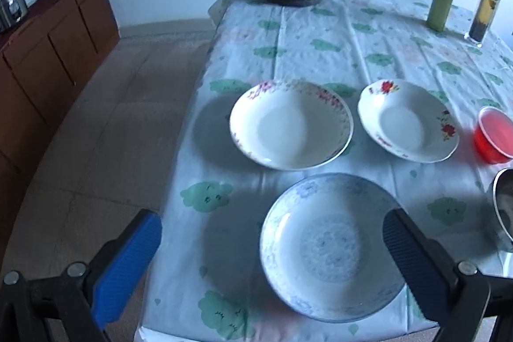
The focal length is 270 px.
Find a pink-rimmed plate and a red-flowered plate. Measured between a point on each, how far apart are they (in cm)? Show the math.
Pink-rimmed plate: pixel (292, 129), depth ≈ 40.1 cm
Red-flowered plate: pixel (408, 120), depth ≈ 41.1 cm
Gap across the image ≈ 20.1 cm
Depth gap = 41.1 − 40.1 = 1.0 cm
Total distance = √(gap across the image² + depth gap²) = √(20.1² + 1.0²) = 20.1 cm
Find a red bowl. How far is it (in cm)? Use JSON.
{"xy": [499, 138], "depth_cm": 37.2}
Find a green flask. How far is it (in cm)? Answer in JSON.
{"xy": [441, 6], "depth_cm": 58.1}
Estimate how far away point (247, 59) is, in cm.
51.8
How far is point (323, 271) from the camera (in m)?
0.267
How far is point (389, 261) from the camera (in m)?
0.264
